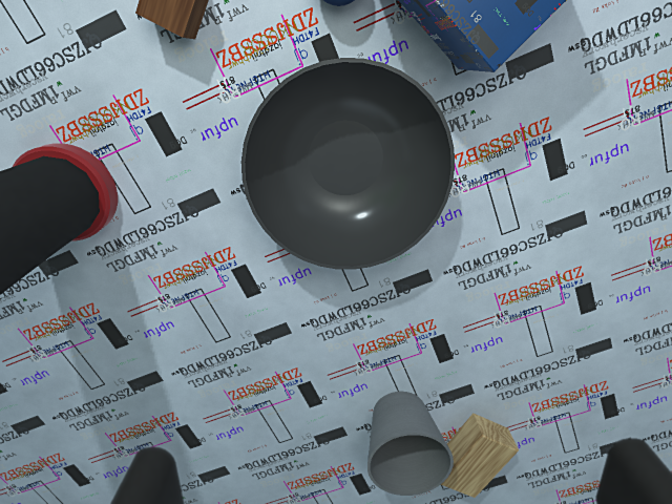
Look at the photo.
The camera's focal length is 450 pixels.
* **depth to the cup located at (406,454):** 528 millimeters
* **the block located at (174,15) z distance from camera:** 338 millimeters
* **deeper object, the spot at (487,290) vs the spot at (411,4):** the spot at (487,290)
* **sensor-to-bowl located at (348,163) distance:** 419 millimeters
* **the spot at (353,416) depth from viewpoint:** 546 millimeters
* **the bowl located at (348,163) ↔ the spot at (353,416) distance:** 310 millimeters
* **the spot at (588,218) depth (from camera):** 450 millimeters
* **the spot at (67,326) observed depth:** 488 millimeters
